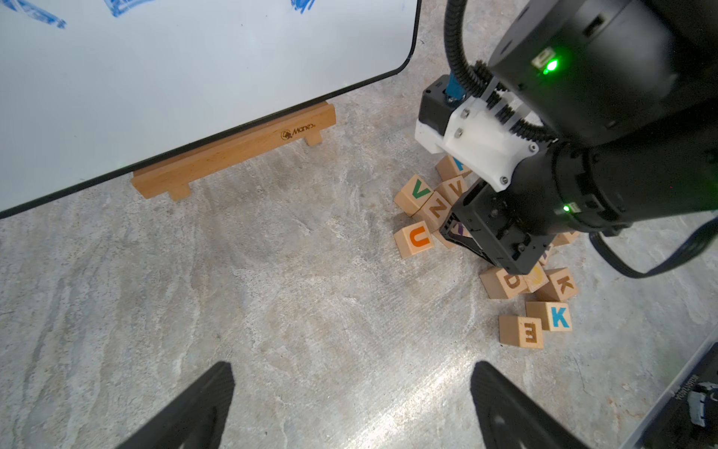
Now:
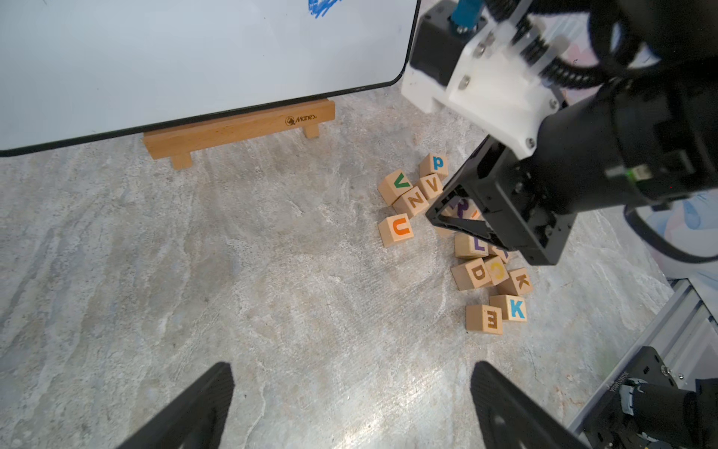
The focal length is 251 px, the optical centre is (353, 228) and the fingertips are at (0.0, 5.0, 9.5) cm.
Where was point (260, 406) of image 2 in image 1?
[282, 442]
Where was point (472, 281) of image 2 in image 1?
[505, 291]
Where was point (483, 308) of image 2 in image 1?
[519, 320]
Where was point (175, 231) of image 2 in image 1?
[181, 267]
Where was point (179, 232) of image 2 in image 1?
[185, 267]
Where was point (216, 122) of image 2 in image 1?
[206, 149]
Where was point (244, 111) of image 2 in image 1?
[236, 131]
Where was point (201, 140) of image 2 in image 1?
[192, 171]
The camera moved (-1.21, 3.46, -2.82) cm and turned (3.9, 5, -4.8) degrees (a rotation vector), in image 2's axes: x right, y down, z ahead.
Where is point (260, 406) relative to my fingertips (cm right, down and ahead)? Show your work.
In image 1: (282, 442)
Lens distortion: small
Corrected for the turn = (282, 442) rotated by (-3.9, -5, 4.8) degrees = (232, 473)
Disparity in y = 473 - 406 = 67 px
Pixels from centre = 473 - 228 = 245 px
Depth = (focal length · move down - pixels from centre · move ahead) / disparity = (251 · 3.46 - 245 · (-2.82)) / 67 = (868.46 - (-690.9)) / 67 = 1559.36 / 67 = 23.3 cm
Right of the camera ≈ -8.6 cm
Down from the camera ≈ 15.4 cm
Offset = (right, down, depth) - fingertips = (-8.6, 15.4, 23.3) - (0.0, 5.0, 9.5) = (-8.6, 10.4, 13.8) cm
Between the fingers? no
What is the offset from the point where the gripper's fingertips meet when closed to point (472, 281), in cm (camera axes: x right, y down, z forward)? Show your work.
In image 1: (505, 291)
Lens distortion: small
Corrected for the turn = (505, 291) rotated by (-3.9, -5, 4.8) degrees = (473, 317)
Disparity in y = 317 - 281 = 36 px
Pixels from centre = 317 - 228 = 89 px
Depth = (focal length · move down - pixels from centre · move ahead) / disparity = (251 · 3.46 - 89 · (-2.82)) / 36 = (868.46 - (-250.98)) / 36 = 1119.44 / 36 = 31.1 cm
Right of the camera ≈ 14.7 cm
Down from the camera ≈ 6.2 cm
Offset = (right, down, depth) - fingertips = (14.7, 6.2, 31.1) - (0.0, 5.0, 9.5) = (14.7, 1.2, 21.6) cm
Between the fingers? no
